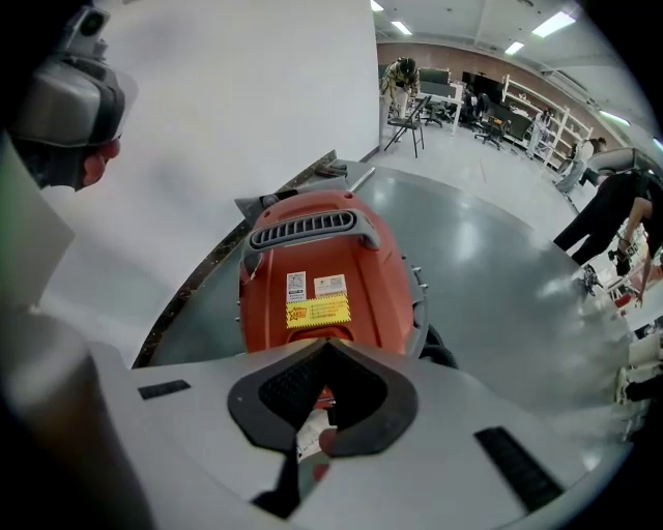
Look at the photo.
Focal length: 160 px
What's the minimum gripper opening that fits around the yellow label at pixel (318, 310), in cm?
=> Roughly 2.6 cm.
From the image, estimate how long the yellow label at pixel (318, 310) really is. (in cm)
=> 6.1 cm, roughly.
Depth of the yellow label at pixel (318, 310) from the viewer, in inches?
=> It's 5.6 in away.
